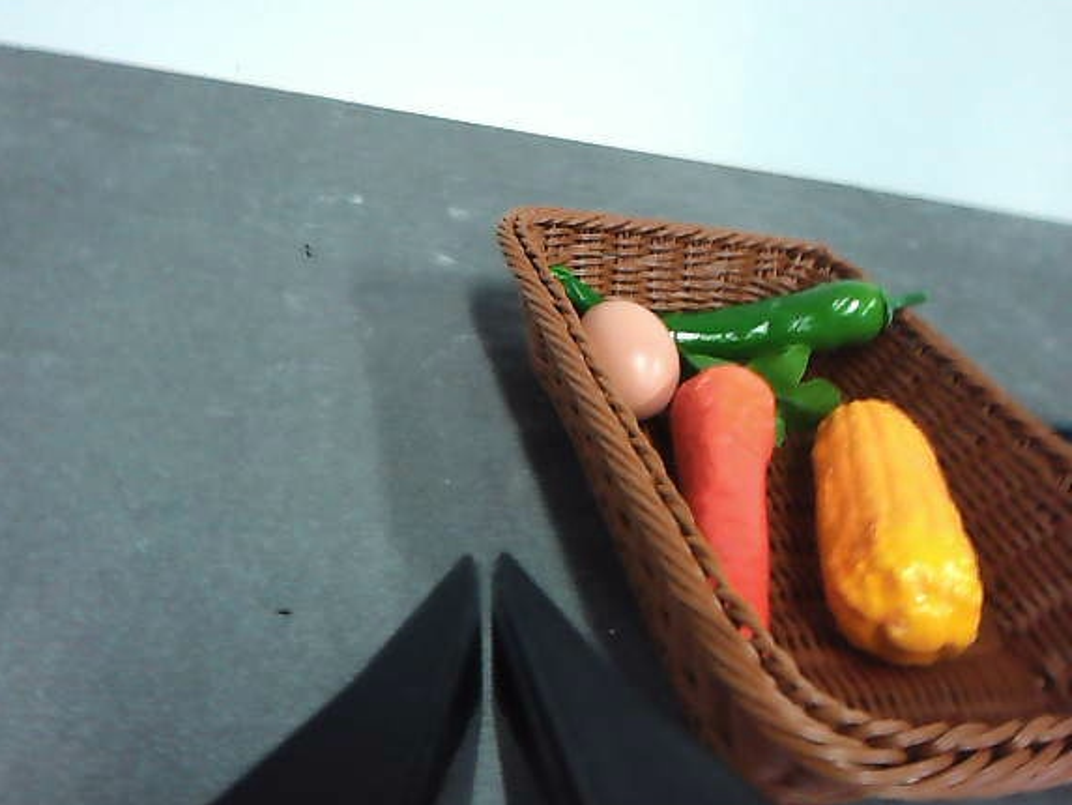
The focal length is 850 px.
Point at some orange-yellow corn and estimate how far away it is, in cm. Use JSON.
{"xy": [893, 528], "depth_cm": 27.3}
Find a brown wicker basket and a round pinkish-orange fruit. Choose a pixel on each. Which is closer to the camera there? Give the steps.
Brown wicker basket: at (633, 468), depth ≈ 25.8 cm
Round pinkish-orange fruit: at (629, 356), depth ≈ 35.4 cm
Depths: 25.8 < 35.4
Answer: brown wicker basket
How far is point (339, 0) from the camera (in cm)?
65.6
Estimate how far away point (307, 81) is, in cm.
69.0
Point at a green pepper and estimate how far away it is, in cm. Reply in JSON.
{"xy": [771, 322], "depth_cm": 41.0}
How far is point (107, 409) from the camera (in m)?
0.327
